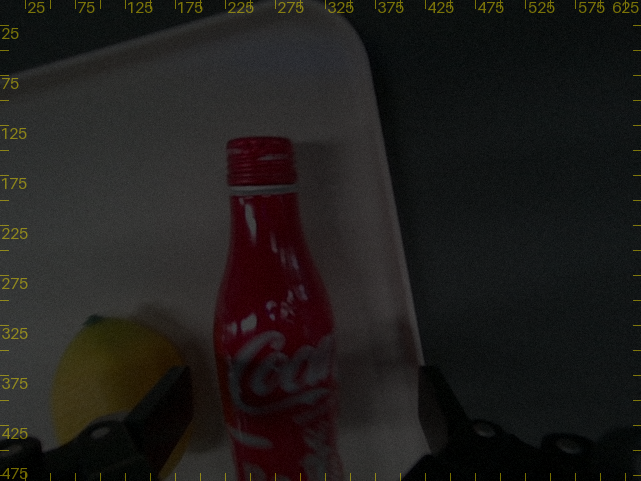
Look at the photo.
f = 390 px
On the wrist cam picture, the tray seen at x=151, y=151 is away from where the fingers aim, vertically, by 92 millimeters up.
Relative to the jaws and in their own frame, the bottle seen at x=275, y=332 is 8 millimeters left, 22 millimeters up and 12 millimeters back.
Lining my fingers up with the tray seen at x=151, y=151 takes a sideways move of 75 millimeters left.
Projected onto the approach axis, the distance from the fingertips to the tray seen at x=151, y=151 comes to 44 millimeters.
